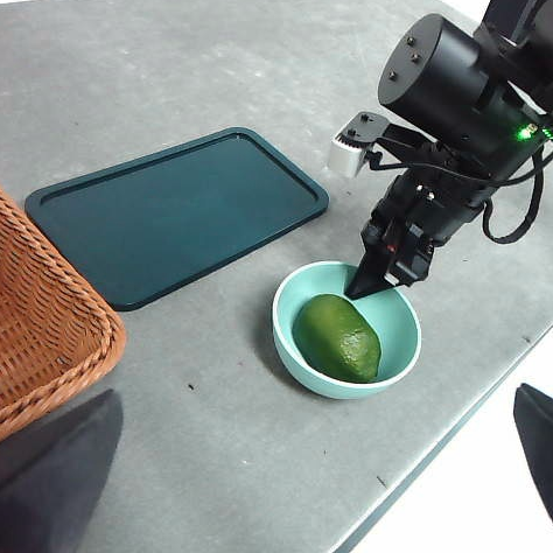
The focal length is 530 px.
Determine whether a 200 mm forward translation of the gripper moves the fingertips beyond the point level with the teal bowl at x=387, y=310. Write 1 for yes and 0 for no.
Answer: 0
From the teal bowl at x=387, y=310, is the dark tray at x=146, y=225 down or up in the frame?
Answer: Up
Moving the teal bowl at x=387, y=310 horizontally to reach the dark tray at x=146, y=225: right or left?
Answer: Left
Would going 300 mm forward take the gripper's fingertips beyond the dark tray at x=146, y=225? Write 1 for yes and 0 for no.
Answer: 0
